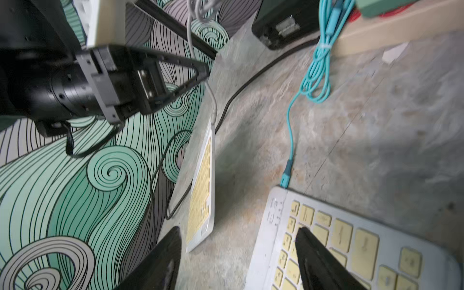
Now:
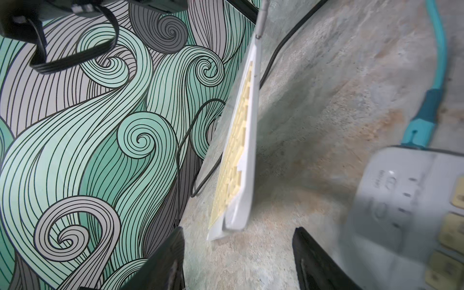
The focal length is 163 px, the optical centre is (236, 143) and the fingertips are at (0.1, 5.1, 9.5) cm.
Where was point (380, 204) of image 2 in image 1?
[271, 215]
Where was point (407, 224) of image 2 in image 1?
[278, 224]
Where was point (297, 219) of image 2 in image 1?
[242, 226]
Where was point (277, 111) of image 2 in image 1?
[230, 150]
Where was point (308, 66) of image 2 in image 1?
[247, 122]
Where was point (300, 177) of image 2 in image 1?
[243, 200]
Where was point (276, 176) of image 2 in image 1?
[230, 199]
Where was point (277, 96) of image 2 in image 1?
[230, 139]
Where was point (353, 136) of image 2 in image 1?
[265, 176]
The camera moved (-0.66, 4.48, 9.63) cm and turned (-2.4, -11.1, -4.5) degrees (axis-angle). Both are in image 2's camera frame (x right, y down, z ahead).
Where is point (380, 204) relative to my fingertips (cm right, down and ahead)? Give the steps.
In image 1: (271, 215)
Lens distortion: small
With the camera's turn undone = (271, 215) rotated by (2.4, 11.1, 4.5) degrees = (299, 215)
Parallax in x = 299 - 380 = -81 px
Pixels from centre = 299 - 236 = 63 px
Depth = (focal length * move right - pixels from centre * move ahead) / parallax = (163 * (-0.66) - 63 * 9.63) / (-81) = (-107.58 - 606.69) / (-81) = -714.27 / (-81) = 8.8 cm
Right of the camera: about 7.8 cm
Down from the camera: about 3.1 cm
Offset = (right, down, depth) - fingertips = (7.8, 3.1, 8.8) - (0.1, 5.1, 9.5) = (7.7, -2.0, -0.7) cm
Would the fingertips close on that exact spot? no
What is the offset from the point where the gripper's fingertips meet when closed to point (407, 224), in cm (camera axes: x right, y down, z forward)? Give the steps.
In image 1: (278, 224)
Lens distortion: small
With the camera's turn undone = (278, 224) rotated by (2.4, 11.1, 4.5) degrees = (306, 225)
Parallax in x = 306 - 407 = -101 px
Pixels from centre = 306 - 236 = 70 px
Depth = (focal length * move right - pixels from centre * move ahead) / parallax = (163 * (-0.66) - 70 * 9.63) / (-101) = (-107.58 - 674.1) / (-101) = -781.68 / (-101) = 7.7 cm
Right of the camera: about 8.2 cm
Down from the camera: about 3.6 cm
Offset = (right, down, depth) - fingertips = (8.2, 3.6, 7.7) - (0.1, 5.1, 9.5) = (8.1, -1.5, -1.8) cm
Would the fingertips close on that exact spot? no
